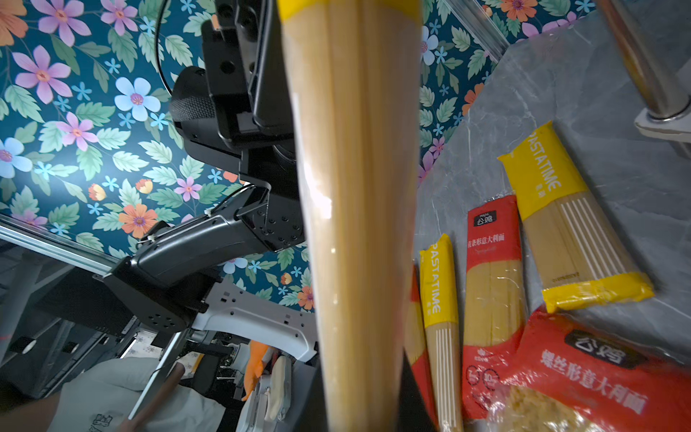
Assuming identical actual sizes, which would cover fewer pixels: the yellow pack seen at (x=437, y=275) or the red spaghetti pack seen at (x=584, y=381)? the yellow pack
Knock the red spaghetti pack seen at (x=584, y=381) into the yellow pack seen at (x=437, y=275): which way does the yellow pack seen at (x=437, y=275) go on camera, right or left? left
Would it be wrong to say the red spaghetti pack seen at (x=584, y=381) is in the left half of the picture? yes
